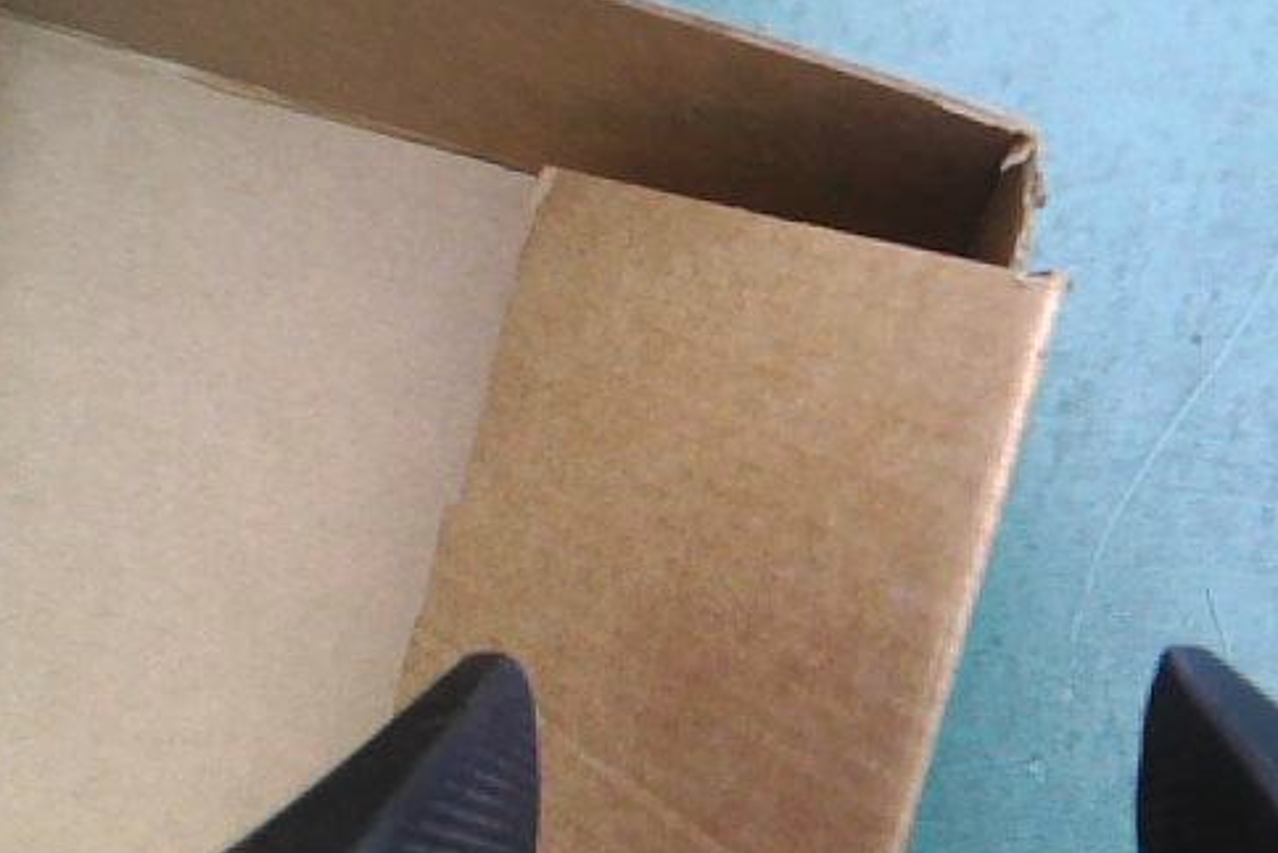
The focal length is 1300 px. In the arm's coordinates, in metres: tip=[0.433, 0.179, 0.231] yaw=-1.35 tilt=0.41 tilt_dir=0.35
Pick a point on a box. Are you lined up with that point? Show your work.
Box: at (450, 302)
Spot straight below the gripper: (838, 679)
Offset right in the picture ≈ -0.085 m
Offset up in the picture ≈ 0.056 m
Picture right, in the arm's axes = (cos(yaw), sin(yaw)) = (cos(-1.35), sin(-1.35)) = (0.219, -0.976)
Picture up, in the arm's axes = (-sin(yaw), cos(yaw)) = (0.976, 0.219)
Move = offset right × picture right + offset up × picture up = -0.085 × (0.219, -0.976) + 0.056 × (0.976, 0.219) = (0.036, 0.095) m
Goal = tip + move = (0.433, 0.179) + (0.036, 0.095) = (0.469, 0.274) m
Distance to move = √(0.036² + 0.095²) = 0.102 m
Lined up (within 0.02 m)? 0.102 ≥ 0.02, so no
